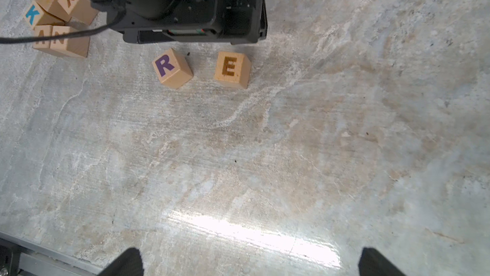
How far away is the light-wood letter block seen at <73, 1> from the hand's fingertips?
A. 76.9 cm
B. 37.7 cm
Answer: B.
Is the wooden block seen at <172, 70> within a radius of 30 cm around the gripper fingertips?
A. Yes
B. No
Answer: A.
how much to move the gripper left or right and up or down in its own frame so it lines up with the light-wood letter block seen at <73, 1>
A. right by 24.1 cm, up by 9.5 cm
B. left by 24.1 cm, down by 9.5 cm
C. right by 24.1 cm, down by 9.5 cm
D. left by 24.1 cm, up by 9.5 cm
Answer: D.
